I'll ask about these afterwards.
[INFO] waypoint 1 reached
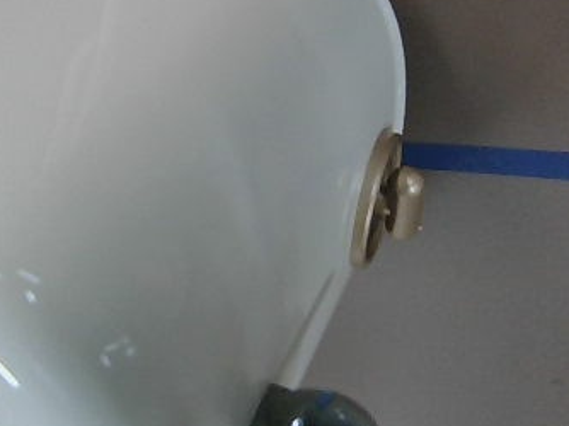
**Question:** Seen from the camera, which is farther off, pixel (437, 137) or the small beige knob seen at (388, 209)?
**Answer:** Pixel (437, 137)

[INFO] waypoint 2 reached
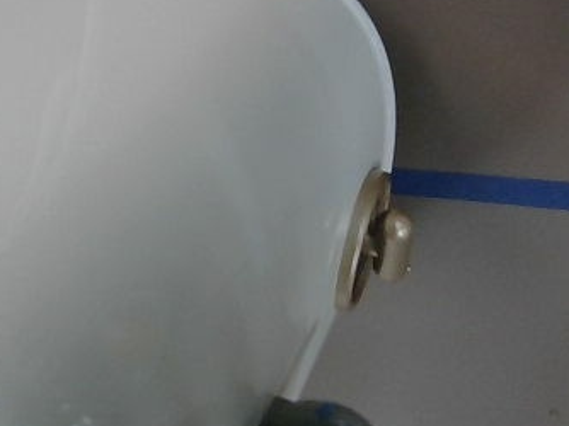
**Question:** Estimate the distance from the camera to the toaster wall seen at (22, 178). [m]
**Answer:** Roughly 0.129 meters

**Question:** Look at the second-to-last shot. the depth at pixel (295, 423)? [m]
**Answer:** Roughly 0.157 meters

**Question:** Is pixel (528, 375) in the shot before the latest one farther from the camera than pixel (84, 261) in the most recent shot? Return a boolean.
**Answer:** True

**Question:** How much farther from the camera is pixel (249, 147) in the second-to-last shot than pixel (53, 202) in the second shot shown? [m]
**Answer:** 0.029 meters

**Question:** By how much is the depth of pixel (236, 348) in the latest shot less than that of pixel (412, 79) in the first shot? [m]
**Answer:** 0.097 meters

